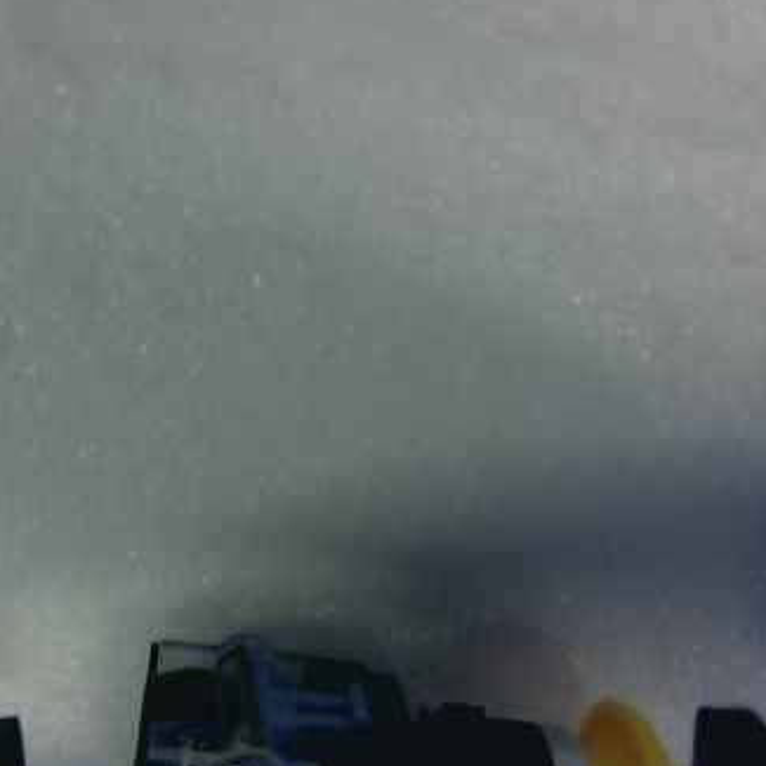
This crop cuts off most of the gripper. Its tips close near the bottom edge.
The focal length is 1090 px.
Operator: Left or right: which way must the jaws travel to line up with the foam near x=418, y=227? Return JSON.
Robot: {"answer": "right"}
